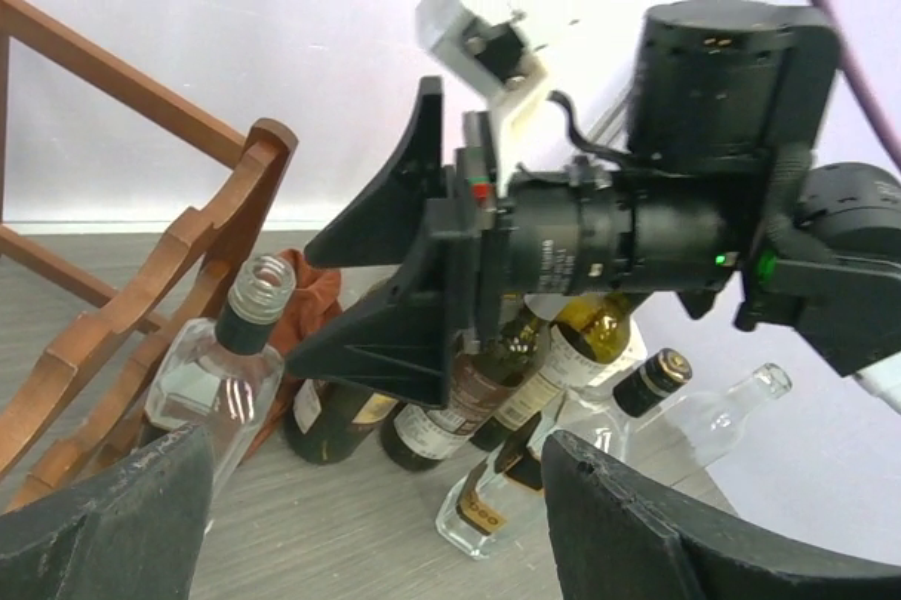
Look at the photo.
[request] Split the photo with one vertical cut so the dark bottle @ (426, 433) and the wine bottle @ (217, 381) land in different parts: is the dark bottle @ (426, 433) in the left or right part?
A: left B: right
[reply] B
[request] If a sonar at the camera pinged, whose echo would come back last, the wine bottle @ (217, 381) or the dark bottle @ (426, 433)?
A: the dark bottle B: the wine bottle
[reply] A
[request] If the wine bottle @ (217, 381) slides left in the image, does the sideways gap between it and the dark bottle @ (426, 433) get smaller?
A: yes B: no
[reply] B
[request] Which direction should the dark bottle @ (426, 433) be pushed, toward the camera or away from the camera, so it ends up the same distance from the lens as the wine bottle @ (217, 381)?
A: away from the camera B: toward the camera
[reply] B
